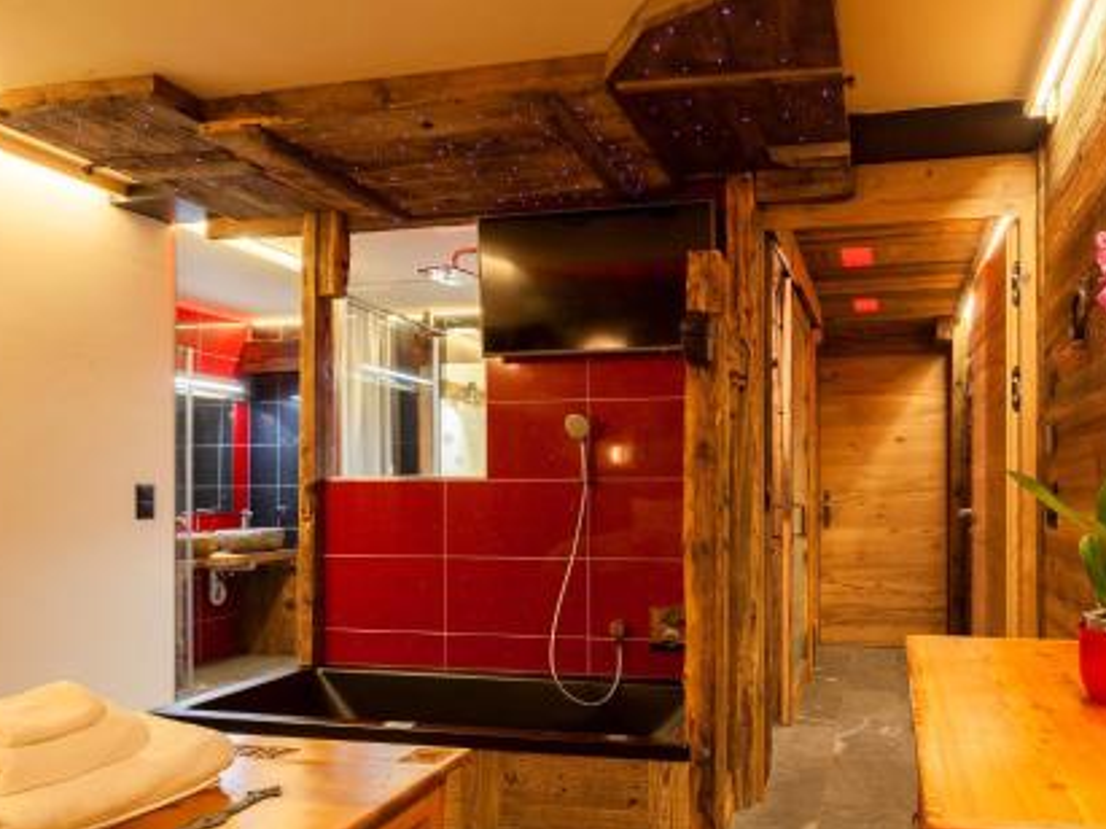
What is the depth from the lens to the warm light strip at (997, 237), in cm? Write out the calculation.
Edge pixels: (1013, 214), (977, 266)
True span across the line of sight ~ 27.1 cm
Apparent span = sqrt((1013 - 977)**2 + (266 - 214)**2) = 63 px
Focal length ~ 980 px
Depth = focal length * true span / apparent span = 980 * 27.1 / 63 = 421.6 cm
